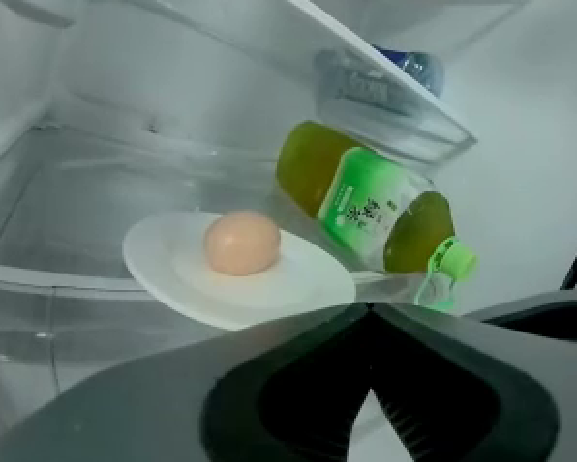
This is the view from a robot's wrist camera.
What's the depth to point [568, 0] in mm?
The camera is separated from point [568, 0] by 152 mm.
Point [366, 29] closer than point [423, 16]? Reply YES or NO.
NO
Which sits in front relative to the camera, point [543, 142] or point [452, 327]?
Weighing point [543, 142] against point [452, 327] for camera distance, the nearer is point [452, 327].
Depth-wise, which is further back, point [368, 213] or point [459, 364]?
Of point [368, 213] and point [459, 364], the one sitting further away is point [368, 213].
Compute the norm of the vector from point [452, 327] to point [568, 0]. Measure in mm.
A straight line from point [452, 327] to point [568, 0] would be 365 mm long.
